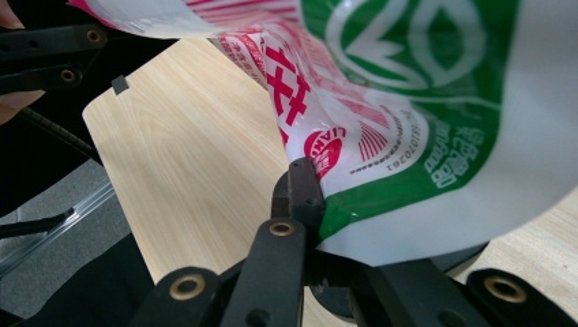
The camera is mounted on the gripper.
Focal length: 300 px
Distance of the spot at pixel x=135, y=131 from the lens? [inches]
14.0 inches
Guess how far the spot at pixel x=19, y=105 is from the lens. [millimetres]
150 millimetres
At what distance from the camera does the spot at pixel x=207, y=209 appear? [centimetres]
25.4 centimetres
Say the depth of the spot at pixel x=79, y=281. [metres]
0.347 metres
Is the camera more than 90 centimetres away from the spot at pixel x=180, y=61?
no
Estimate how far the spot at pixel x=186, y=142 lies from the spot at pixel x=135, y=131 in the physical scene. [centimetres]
8.7 centimetres
